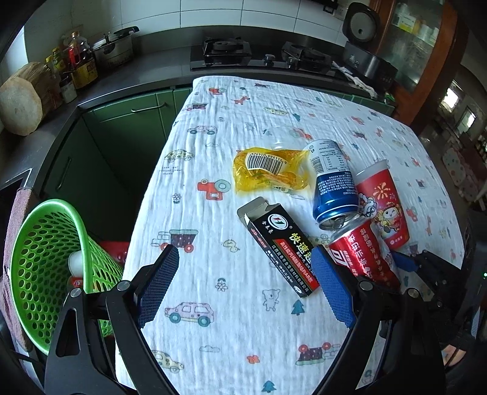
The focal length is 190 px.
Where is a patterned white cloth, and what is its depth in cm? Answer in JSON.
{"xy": [230, 328], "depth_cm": 16.4}
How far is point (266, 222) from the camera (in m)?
0.22
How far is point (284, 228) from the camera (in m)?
0.21
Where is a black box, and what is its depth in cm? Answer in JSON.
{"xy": [288, 249], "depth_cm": 19.9}
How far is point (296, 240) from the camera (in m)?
0.20
